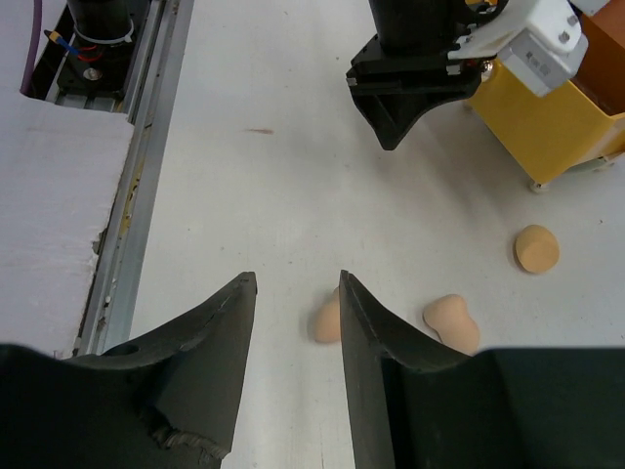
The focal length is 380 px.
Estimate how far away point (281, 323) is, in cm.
33.9
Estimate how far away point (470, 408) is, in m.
0.04
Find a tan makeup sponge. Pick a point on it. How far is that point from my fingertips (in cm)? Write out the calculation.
Where the fingertips would meet: at (296, 283), depth ≈ 14.9 cm
Tan makeup sponge: at (445, 315), depth ≈ 33.6 cm
Forward = object depth − fingertip depth = 33.6 − 14.9 = 18.7 cm
Right of the fingertips ≈ 12.3 cm
Down from the fingertips ≈ 4.9 cm
Straight-line distance = √(forward² + right² + down²) = √(18.7² + 12.3² + 4.9²) = 22.9 cm
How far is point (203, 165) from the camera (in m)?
0.41
